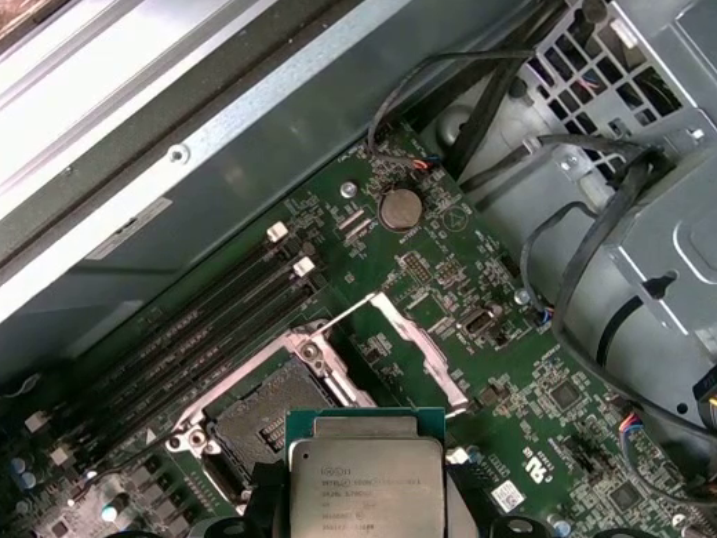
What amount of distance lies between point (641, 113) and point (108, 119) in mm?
254

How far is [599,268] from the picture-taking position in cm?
28.3

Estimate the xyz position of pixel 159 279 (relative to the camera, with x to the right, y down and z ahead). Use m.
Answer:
(-0.093, 0.005, 0.250)

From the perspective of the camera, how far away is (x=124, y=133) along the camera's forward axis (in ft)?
0.399

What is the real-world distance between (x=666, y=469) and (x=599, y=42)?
0.206m

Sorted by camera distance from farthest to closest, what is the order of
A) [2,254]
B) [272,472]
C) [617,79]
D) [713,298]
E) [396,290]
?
1. [396,290]
2. [617,79]
3. [713,298]
4. [272,472]
5. [2,254]

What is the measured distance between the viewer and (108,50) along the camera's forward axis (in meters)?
0.284

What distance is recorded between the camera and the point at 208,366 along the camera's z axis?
0.882ft

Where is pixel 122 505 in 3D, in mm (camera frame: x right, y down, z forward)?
(-119, 119, 266)

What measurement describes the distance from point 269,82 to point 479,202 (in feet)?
0.611

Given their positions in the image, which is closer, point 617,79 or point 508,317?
point 617,79

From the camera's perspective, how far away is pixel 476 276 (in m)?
0.274

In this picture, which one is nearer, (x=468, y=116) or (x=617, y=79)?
(x=617, y=79)

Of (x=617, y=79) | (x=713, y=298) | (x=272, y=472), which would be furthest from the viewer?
(x=617, y=79)

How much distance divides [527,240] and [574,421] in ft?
0.304

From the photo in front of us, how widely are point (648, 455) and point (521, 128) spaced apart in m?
0.177

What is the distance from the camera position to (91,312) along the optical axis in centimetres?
23.5

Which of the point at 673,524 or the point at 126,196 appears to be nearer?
the point at 126,196

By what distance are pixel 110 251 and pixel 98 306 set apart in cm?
8.2

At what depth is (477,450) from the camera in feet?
0.893

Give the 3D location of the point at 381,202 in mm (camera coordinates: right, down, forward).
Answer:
(11, -33, 270)

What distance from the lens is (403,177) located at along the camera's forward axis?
273mm

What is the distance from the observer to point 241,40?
0.122 metres
